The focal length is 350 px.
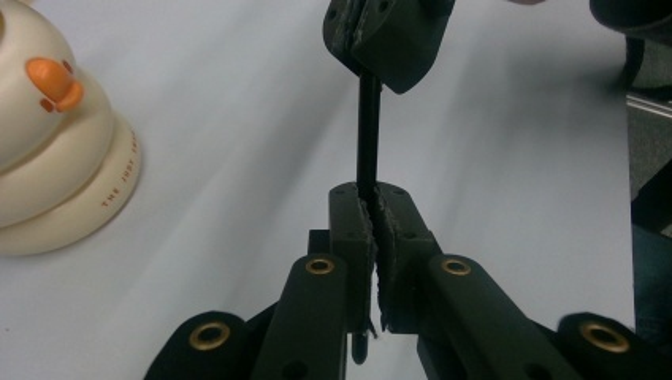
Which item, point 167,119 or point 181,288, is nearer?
point 181,288

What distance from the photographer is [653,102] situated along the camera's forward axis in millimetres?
1181

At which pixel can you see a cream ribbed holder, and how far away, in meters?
(56, 159), 0.157 meters

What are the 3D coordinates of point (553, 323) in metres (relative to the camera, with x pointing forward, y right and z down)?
(0.191, 0.122, 0.075)

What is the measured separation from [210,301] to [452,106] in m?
0.22

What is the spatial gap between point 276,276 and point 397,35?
15.6 cm

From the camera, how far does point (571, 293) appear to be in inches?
7.83

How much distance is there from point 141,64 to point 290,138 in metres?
0.14

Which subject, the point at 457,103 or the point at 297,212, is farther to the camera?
the point at 457,103

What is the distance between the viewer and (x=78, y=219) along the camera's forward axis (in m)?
0.18

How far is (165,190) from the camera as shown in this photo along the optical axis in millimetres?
220

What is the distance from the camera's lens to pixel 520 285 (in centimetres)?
20.0

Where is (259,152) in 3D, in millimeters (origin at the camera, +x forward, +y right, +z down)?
(237, -53, -26)

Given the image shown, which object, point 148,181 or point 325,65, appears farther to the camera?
point 325,65

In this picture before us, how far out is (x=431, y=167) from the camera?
237mm

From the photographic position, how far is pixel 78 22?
29.7 centimetres

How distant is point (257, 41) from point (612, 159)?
290 mm

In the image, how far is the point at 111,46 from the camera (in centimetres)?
28.3
